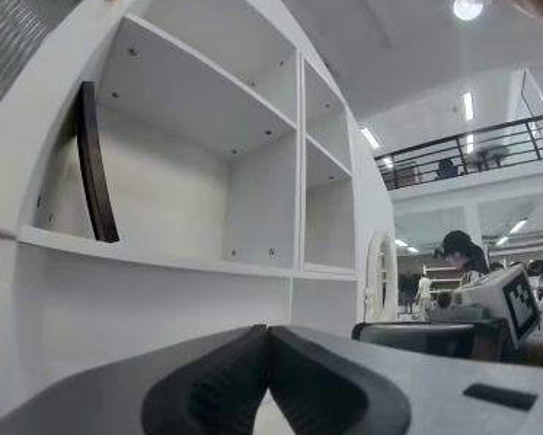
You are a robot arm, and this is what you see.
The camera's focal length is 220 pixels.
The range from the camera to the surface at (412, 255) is 16 feet.
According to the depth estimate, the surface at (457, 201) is 11 feet from the camera.
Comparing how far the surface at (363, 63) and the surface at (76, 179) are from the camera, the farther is the surface at (363, 63).
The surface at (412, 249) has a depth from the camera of 16 feet.
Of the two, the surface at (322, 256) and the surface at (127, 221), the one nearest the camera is the surface at (127, 221).
